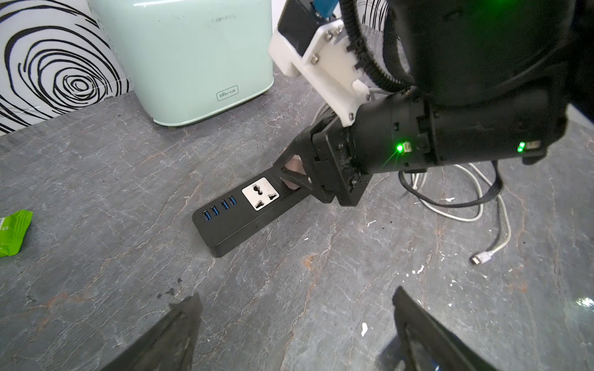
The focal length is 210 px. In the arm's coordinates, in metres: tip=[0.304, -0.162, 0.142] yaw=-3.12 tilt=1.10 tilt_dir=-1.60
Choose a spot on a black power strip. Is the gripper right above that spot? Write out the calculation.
Black power strip: pixel (227, 220)
Where the gripper would land: (283, 329)
Gap right in the image ~ -0.066 m
Gap up in the image ~ 0.093 m
Image right, in the arm's axes = (cos(yaw), sin(yaw)) = (cos(-3.12), sin(-3.12)) = (-1.000, -0.022)
Image up, in the arm's axes = (-sin(yaw), cos(yaw)) = (0.022, -1.000)
Move = gap right * image right + gap up * image up = -0.066 * (-1.000, -0.022) + 0.093 * (0.022, -1.000) = (0.068, -0.092) m
Target = tip + move = (0.304, -0.162) + (0.068, -0.092) = (0.372, -0.254) m
Length of the move = sqrt(0.068**2 + (-0.092)**2) = 0.114 m
Lined up (within 0.02 m)? 0.114 >= 0.02, so no
